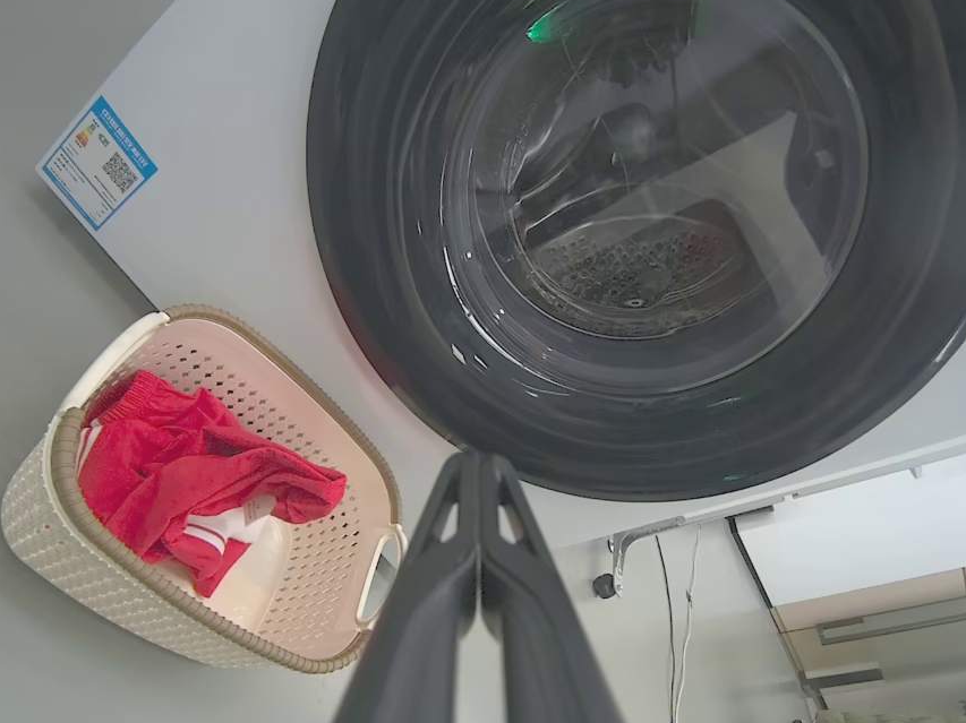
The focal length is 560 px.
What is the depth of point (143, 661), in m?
0.44
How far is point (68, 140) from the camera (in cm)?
46.8
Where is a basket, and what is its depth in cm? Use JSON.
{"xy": [283, 617], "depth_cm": 51.4}
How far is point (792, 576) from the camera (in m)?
3.55
